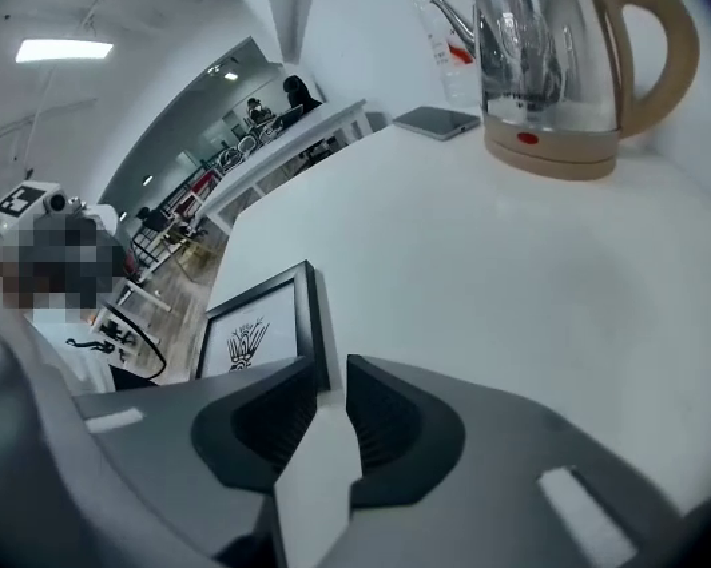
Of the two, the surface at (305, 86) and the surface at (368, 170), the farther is the surface at (305, 86).
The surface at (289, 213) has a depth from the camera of 286 millimetres.
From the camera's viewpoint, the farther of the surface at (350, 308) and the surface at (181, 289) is the surface at (181, 289).
